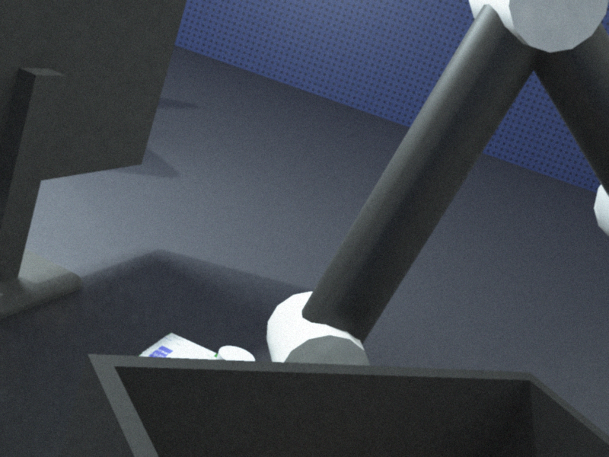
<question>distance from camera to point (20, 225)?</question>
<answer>100.3 centimetres</answer>
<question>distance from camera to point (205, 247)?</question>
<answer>139.5 centimetres</answer>
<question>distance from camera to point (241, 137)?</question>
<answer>235.4 centimetres</answer>
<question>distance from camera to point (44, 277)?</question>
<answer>106.5 centimetres</answer>
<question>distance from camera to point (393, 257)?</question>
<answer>75.0 centimetres</answer>
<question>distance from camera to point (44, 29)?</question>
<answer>93.8 centimetres</answer>
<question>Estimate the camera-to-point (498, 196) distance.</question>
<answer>281.2 centimetres</answer>
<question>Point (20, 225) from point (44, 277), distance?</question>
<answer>9.3 centimetres</answer>
